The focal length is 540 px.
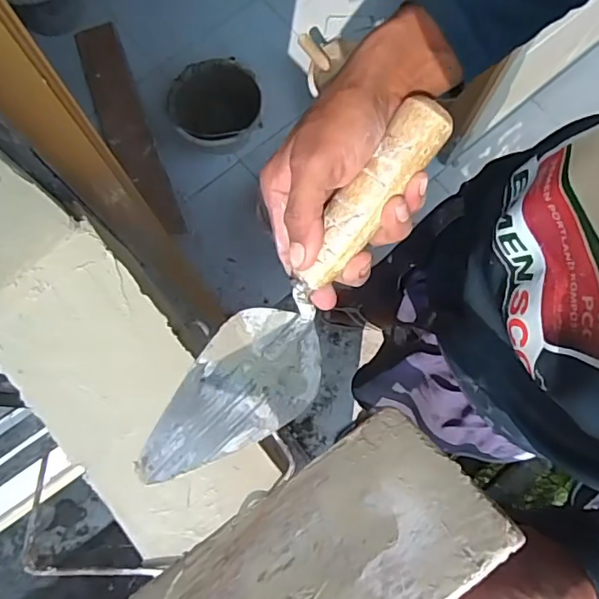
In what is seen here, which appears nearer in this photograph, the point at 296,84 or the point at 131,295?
the point at 131,295

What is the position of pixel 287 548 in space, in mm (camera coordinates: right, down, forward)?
(-5, 106, 227)

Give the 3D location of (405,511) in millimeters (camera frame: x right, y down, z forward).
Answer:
(43, 87, 219)

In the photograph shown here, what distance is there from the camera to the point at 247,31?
174.3cm

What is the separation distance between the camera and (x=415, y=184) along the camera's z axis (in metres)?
0.320

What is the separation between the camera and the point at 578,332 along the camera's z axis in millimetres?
327

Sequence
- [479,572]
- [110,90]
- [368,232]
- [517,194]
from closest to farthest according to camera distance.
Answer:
[479,572], [368,232], [517,194], [110,90]

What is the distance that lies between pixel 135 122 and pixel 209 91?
0.320 m

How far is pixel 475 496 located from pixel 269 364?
19.7 centimetres

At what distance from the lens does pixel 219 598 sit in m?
0.222

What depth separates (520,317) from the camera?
0.377m

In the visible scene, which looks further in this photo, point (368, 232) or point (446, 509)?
point (368, 232)

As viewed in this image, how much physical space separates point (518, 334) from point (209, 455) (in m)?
0.234

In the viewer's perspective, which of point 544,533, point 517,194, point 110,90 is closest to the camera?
point 544,533

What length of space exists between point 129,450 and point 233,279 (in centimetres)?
112.0

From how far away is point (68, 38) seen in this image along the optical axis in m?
1.613

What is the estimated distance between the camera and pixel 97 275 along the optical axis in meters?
0.419

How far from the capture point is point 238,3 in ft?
5.678

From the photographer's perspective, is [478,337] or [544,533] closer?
[544,533]

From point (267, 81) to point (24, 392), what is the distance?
5.146ft

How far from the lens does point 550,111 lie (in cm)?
155.9

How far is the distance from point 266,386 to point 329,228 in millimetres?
124

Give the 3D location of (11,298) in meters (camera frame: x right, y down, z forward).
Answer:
(-0.221, -0.001, 0.411)
